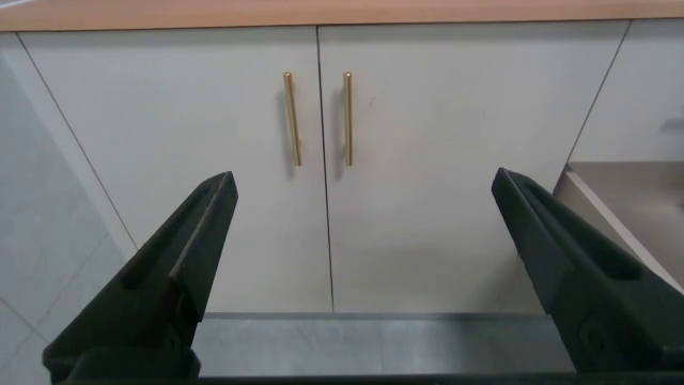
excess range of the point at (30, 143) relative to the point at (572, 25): 8.6 cm.
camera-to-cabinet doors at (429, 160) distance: 56.9 cm.
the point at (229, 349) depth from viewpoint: 89.1 cm.
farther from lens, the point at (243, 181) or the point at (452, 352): The point at (452, 352).
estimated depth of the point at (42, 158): 54.1 cm.
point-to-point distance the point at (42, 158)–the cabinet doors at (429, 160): 61.4 cm.
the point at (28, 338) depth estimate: 52.3 cm.
